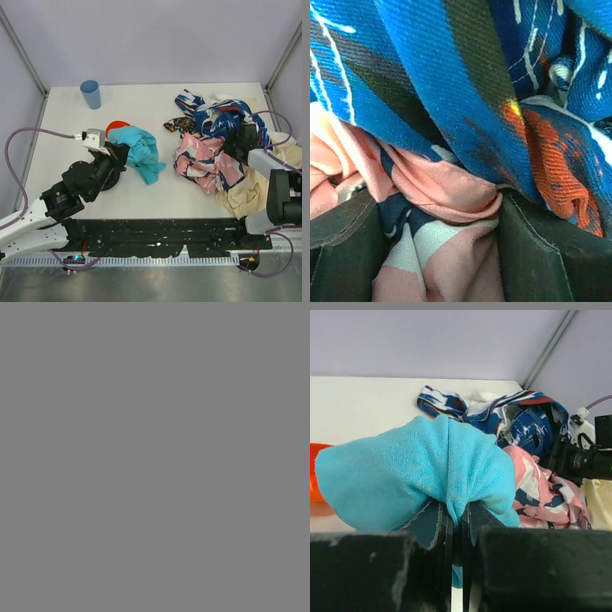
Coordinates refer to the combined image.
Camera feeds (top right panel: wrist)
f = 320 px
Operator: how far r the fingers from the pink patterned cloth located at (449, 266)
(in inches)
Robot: 2.0 in
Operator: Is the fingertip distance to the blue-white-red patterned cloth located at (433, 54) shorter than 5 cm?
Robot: No
